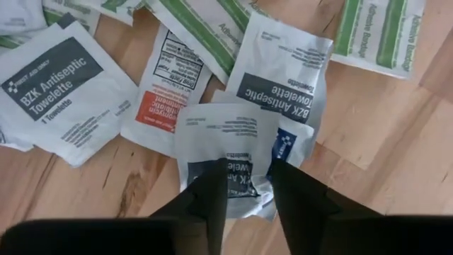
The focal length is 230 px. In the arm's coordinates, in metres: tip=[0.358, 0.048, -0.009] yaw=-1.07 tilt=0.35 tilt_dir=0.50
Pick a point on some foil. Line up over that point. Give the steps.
Foil: pixel (263, 193)
Going straight down, the gripper lands at: (252, 166)
Offset right in the image ~ 0.004 m
Offset up in the image ~ -0.010 m
Image right, in the arm's axes = (cos(yaw), sin(yaw)) = (cos(-1.07), sin(-1.07)) = (0.480, -0.877)
Image up, in the arm's axes = (-sin(yaw), cos(yaw)) = (0.877, 0.480)
Move = offset right * image right + offset up * image up = 0.004 * (0.480, -0.877) + (-0.010) * (0.877, 0.480) = (-0.007, -0.008) m
Target = tip + move = (0.358, 0.048) + (-0.007, -0.008) = (0.351, 0.040) m
Length of the move = sqrt((-0.007)**2 + (-0.008)**2) = 0.011 m
Lined up already (within 0.02 m)? 0.011 < 0.02, so yes
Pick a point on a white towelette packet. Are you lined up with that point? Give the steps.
White towelette packet: pixel (226, 133)
Going straight down, the gripper lands at: (252, 166)
Offset right in the image ~ -0.013 m
Offset up in the image ~ 0.016 m
Image right, in the arm's axes = (cos(yaw), sin(yaw)) = (cos(-1.07), sin(-1.07)) = (0.480, -0.877)
Image up, in the arm's axes = (-sin(yaw), cos(yaw)) = (0.877, 0.480)
Move = offset right * image right + offset up * image up = -0.013 * (0.480, -0.877) + 0.016 * (0.877, 0.480) = (0.008, 0.019) m
Target = tip + move = (0.358, 0.048) + (0.008, 0.019) = (0.366, 0.067) m
Length of the move = sqrt(0.008**2 + 0.019**2) = 0.021 m
Lined up (within 0.02 m)? 0.021 >= 0.02, so no
